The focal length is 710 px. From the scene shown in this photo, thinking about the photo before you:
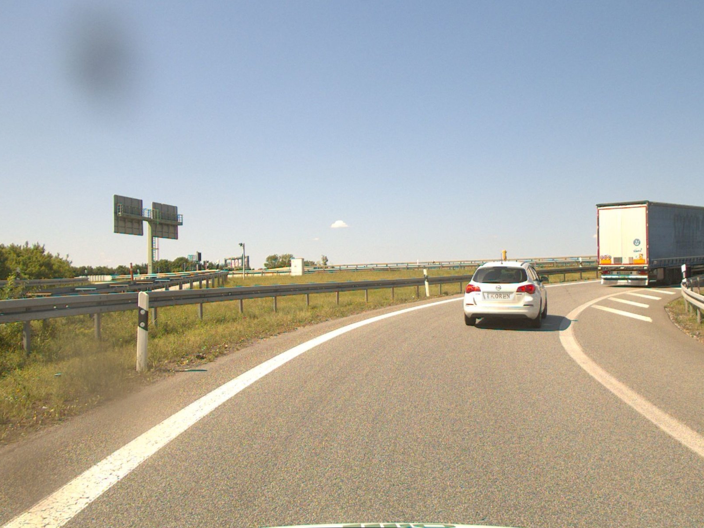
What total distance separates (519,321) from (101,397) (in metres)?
10.5

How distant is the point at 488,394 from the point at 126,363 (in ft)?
15.6

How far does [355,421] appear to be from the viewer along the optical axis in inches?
279

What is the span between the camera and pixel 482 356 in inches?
471

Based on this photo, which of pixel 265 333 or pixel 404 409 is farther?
pixel 265 333

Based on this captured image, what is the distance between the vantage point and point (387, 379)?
949 cm

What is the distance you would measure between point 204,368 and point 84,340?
10.3 ft

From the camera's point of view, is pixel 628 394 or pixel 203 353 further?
pixel 203 353

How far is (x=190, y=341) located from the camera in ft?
41.5

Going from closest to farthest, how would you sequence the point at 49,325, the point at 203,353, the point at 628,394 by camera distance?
1. the point at 628,394
2. the point at 203,353
3. the point at 49,325

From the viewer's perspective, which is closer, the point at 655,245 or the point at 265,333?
the point at 265,333

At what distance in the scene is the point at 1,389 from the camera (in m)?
7.88

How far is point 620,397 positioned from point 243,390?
14.7 ft

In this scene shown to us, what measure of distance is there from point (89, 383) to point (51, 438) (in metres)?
2.06

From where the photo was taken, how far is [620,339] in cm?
1470

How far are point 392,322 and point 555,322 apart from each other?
164 inches

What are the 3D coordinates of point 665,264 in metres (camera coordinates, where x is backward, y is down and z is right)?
(-35.75, 0.00, 15.86)

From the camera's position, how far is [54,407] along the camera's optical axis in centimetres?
742

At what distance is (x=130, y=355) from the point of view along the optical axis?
1004 cm

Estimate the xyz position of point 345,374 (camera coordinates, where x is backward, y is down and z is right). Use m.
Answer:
(-9.80, 1.45, -0.09)

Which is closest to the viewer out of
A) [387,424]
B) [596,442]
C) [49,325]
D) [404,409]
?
[596,442]

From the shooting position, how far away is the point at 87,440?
19.9 ft

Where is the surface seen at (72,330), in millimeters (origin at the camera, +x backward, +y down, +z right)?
(-12706, 1123, -4967)
